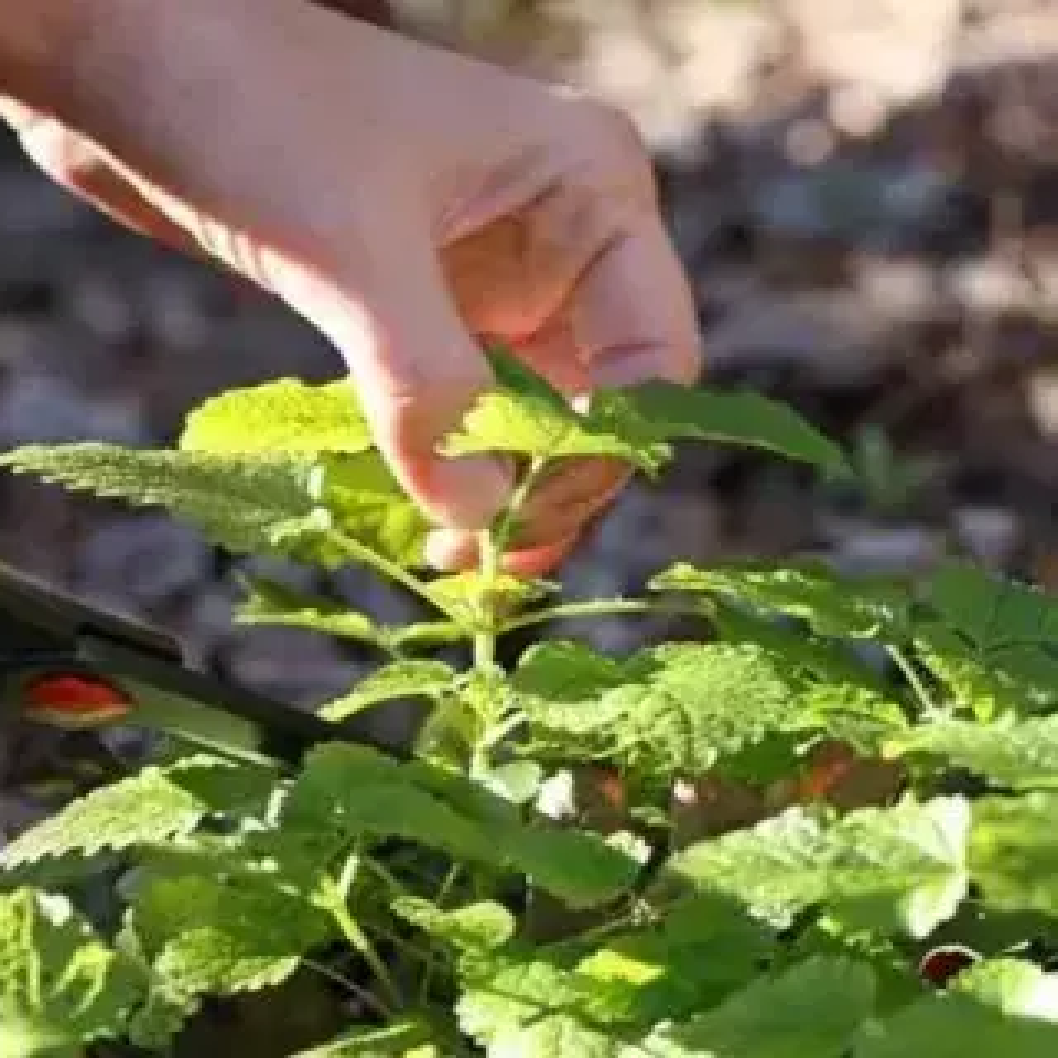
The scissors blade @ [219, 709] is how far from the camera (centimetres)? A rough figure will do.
105 centimetres, roughly.
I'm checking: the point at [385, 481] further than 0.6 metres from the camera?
Yes.
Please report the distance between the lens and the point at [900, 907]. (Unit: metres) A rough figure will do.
Its depth is about 0.93 metres.
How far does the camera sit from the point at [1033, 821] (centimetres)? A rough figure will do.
Roughly 94 centimetres from the viewpoint.
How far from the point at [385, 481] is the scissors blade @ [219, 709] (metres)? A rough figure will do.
I get 0.09 metres.
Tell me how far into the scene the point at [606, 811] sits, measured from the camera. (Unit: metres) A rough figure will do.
It's roughly 1.05 metres from the lens.
